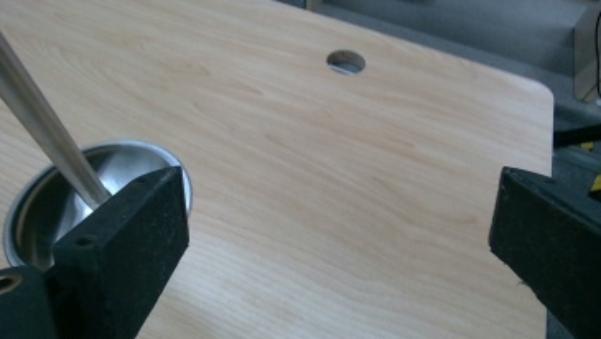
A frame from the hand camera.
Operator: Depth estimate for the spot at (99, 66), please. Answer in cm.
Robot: around 42 cm
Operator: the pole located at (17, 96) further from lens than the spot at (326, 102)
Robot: nope
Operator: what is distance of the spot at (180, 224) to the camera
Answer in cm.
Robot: around 9 cm
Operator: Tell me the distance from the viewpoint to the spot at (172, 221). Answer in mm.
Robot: around 88 mm
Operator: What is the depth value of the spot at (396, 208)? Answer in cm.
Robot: around 32 cm
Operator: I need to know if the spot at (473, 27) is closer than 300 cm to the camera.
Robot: yep
